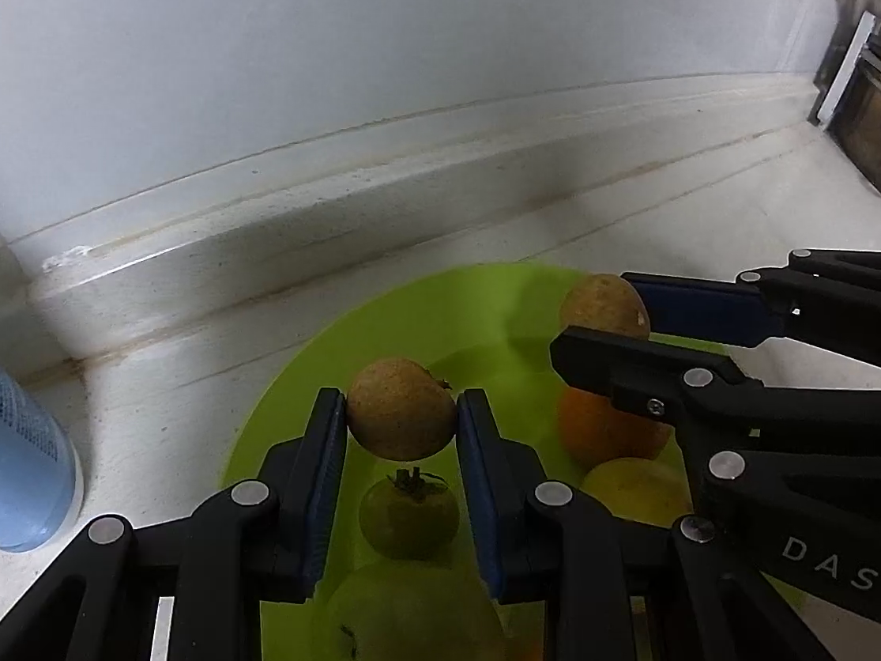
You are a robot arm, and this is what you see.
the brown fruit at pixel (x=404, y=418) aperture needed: 27 mm.
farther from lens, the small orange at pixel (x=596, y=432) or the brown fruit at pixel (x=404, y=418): The small orange.
